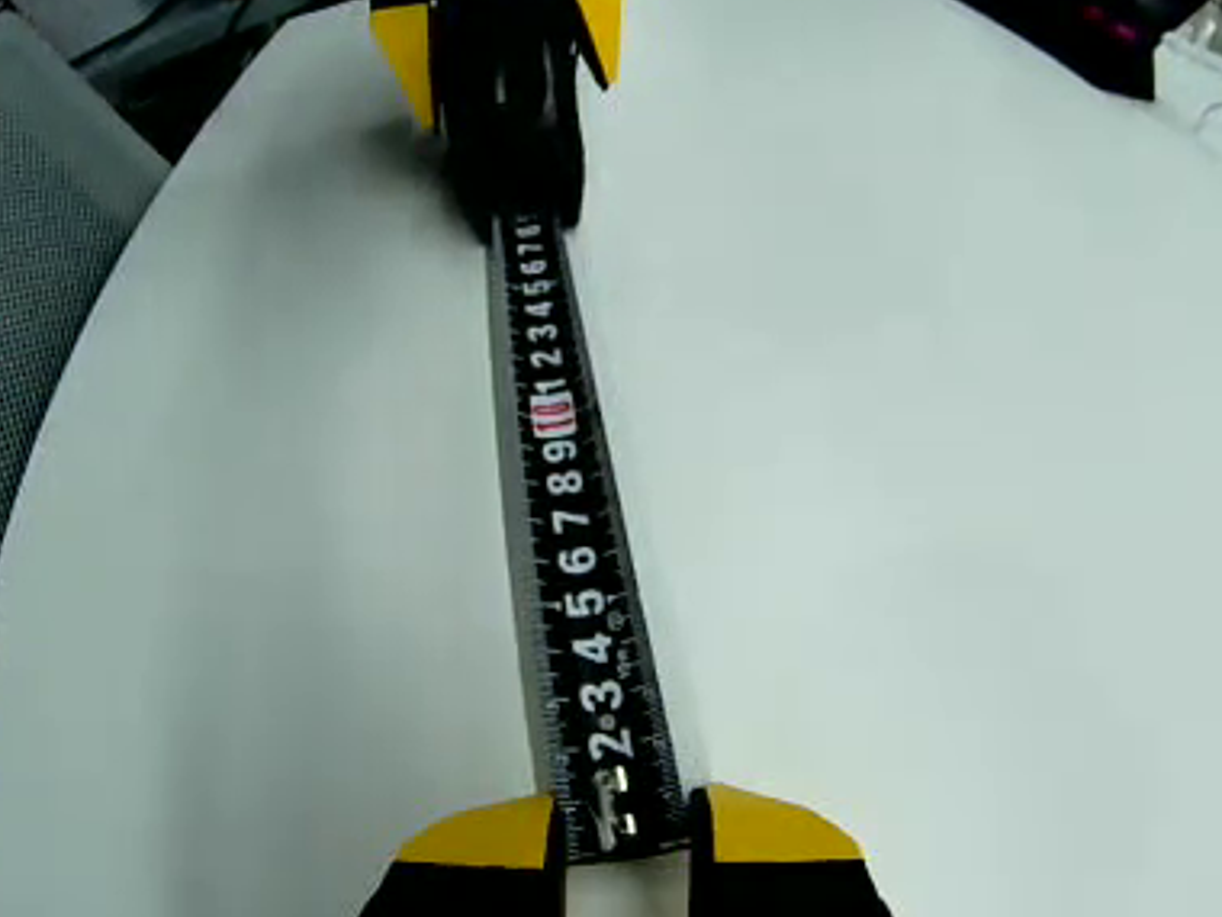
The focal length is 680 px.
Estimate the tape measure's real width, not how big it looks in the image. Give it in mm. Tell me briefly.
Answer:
The tape measure is approximately 26 mm in width.
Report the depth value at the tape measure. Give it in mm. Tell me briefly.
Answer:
The camera is separated from the tape measure by 116 mm.
